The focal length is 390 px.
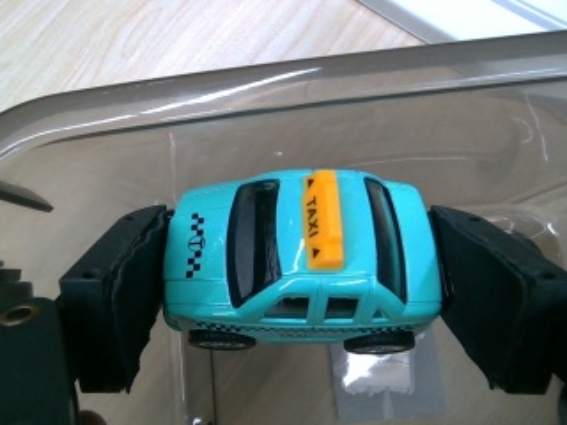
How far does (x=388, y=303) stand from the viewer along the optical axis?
0.257 feet

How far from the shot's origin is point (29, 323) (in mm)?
60

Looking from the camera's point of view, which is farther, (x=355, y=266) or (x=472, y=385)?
(x=472, y=385)

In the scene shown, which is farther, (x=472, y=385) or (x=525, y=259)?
(x=472, y=385)

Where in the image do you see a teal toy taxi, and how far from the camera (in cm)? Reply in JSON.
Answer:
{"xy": [298, 257], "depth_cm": 7.7}

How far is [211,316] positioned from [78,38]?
0.214m

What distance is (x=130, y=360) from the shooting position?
2.77 inches

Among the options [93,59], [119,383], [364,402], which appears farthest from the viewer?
[93,59]

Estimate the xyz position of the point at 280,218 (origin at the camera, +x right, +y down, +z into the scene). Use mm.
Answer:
(-1, 1, 81)

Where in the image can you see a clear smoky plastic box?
[110, 124]

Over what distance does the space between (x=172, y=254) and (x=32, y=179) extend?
0.036 m

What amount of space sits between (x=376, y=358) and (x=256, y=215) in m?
0.139

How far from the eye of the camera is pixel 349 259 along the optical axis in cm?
7.7

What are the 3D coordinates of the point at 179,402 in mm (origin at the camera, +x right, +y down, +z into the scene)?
(-52, 95, 189)

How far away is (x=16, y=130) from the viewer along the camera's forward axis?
74 millimetres

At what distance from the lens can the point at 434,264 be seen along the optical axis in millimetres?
86

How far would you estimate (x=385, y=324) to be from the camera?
82mm

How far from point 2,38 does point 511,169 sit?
0.297m

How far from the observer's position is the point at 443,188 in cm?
20.5
